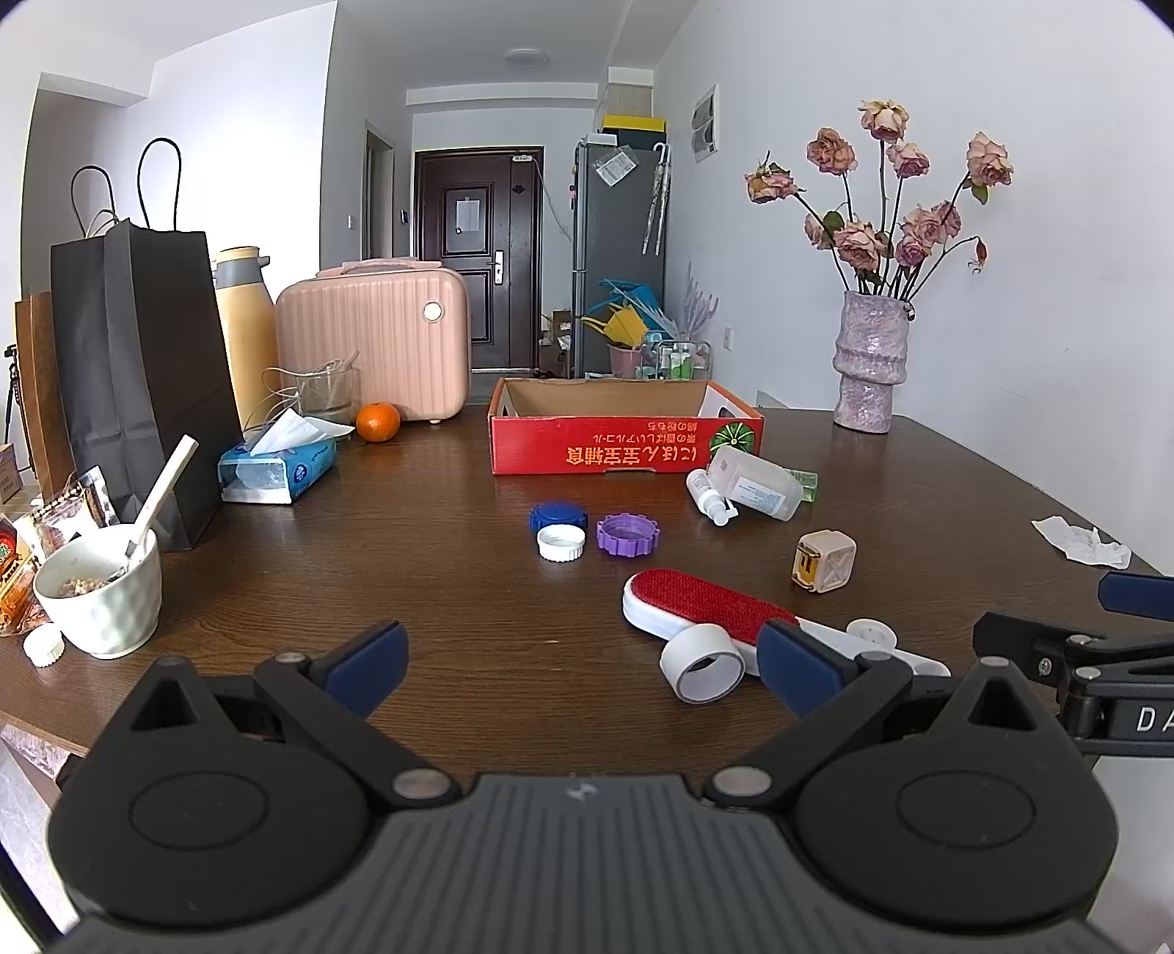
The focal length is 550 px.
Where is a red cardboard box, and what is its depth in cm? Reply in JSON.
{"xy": [544, 425], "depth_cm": 61.6}
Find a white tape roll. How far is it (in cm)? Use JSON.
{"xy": [698, 643], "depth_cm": 29.8}
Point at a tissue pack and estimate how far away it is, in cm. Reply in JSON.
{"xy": [266, 478], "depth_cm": 53.4}
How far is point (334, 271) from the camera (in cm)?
77.6
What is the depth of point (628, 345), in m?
2.925
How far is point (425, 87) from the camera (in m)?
3.705
